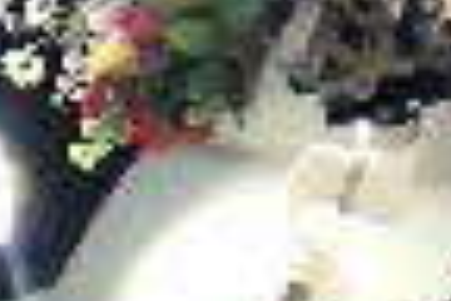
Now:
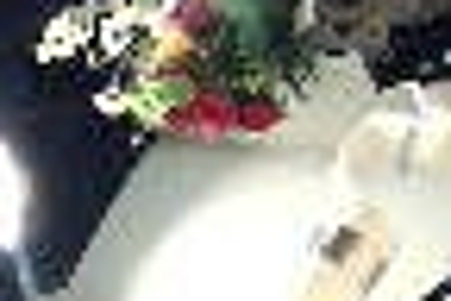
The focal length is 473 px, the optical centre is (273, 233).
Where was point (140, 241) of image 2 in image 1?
[132, 242]
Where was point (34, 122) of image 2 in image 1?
[31, 121]
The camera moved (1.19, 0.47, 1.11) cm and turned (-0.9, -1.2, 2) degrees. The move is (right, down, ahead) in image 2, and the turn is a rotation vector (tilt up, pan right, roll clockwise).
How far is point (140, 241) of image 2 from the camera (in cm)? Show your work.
Match in image 1: (132, 242)
Lens distortion: small
With the camera's turn undone = (132, 242) rotated by (0.9, 1.2, -2) degrees = (143, 239)
Parallax in x = 143 - 140 = 3 px, too small to triangulate
Depth by eye ≈ 295.7 cm
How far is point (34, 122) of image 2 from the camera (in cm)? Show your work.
Match in image 1: (31, 121)
Lens distortion: too large to triangulate
Depth by eye ≈ 267.2 cm
